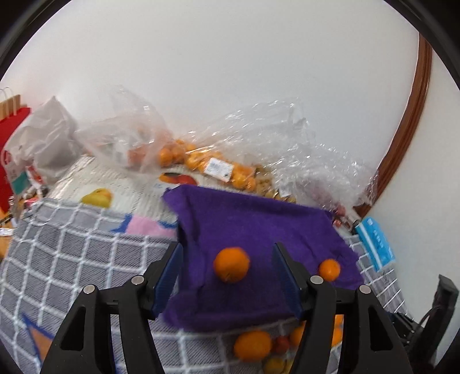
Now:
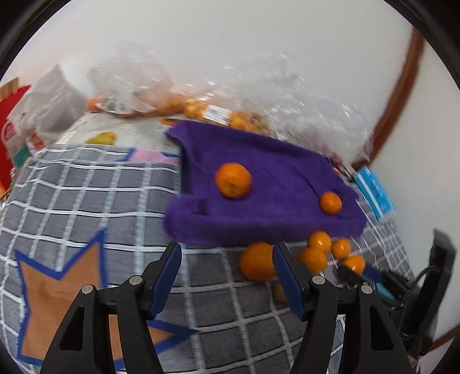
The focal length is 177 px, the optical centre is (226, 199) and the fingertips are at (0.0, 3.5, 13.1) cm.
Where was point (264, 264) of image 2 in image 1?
[256, 351]
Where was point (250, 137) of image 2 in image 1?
[250, 201]
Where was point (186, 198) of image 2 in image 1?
[184, 295]
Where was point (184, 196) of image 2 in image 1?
[182, 293]
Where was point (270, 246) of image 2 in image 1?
[265, 334]
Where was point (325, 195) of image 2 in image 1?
[324, 263]
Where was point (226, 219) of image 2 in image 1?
[223, 315]
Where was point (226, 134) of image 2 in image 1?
[226, 199]
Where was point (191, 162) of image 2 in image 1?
[189, 238]
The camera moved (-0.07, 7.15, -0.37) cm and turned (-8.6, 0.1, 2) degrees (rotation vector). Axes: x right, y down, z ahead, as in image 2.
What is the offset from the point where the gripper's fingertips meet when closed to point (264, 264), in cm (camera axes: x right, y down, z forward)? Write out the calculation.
In image 1: (256, 351)
Lens distortion: too large to triangulate
Depth by eye: about 15.0 cm
Right of the camera: about 3.4 cm
Down from the camera: about 5.8 cm
Offset = (right, down, depth) - fingertips = (3.4, 5.8, 15.0) - (0.0, 3.5, 13.1) = (3.4, 2.3, 1.9) cm
Is that point where the fingertips would close? no
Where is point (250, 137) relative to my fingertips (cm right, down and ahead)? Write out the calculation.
In image 1: (250, 201)
Lens distortion: too large to triangulate
Depth by eye: about 32.2 cm
Right of the camera: about 4.5 cm
Down from the camera: about -12.0 cm
Offset = (right, down, depth) - fingertips = (4.5, -12.0, 32.2) - (0.0, 3.5, 13.1) = (4.5, -15.5, 19.1) cm
Is that point where the fingertips would close? no
